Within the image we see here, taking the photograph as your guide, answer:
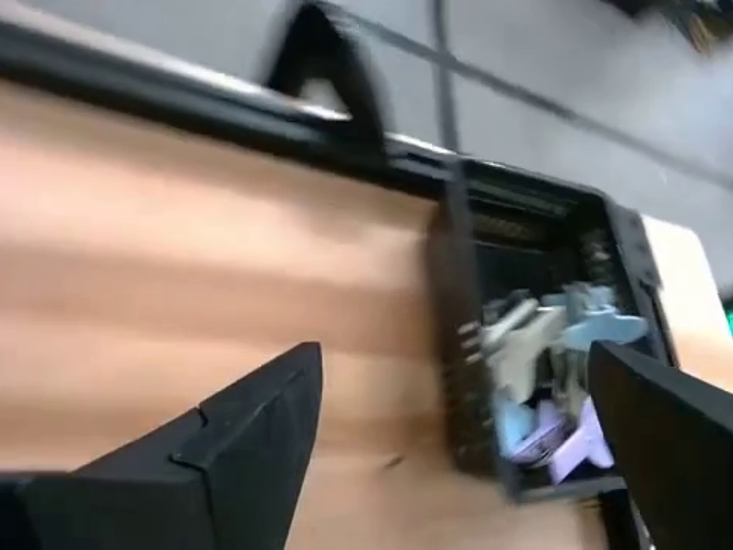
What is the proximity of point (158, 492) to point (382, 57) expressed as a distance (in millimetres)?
1789

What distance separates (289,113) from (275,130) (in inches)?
0.56

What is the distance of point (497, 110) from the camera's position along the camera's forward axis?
1824 millimetres

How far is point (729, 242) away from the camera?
218.2cm

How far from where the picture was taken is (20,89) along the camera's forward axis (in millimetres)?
218

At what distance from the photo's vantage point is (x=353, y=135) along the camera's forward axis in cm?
24.8

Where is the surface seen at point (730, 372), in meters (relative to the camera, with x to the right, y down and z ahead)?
(0.276, 0.074, 0.344)

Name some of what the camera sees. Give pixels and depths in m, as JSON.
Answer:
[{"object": "black tray", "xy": [463, 336], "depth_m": 0.217}]

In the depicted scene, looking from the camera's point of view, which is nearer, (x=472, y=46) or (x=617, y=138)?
(x=472, y=46)

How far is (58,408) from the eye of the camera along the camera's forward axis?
0.591ft

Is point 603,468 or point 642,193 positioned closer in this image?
point 603,468

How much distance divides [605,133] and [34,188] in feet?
7.669

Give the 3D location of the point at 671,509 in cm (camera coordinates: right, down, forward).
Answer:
(4.9, 3.8, 7.4)

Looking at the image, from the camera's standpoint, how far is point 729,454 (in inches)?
2.42

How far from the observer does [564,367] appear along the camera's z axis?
22.5 centimetres

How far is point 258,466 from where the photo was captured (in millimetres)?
74

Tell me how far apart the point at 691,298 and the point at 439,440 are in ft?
0.858

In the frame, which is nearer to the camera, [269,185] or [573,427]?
[573,427]
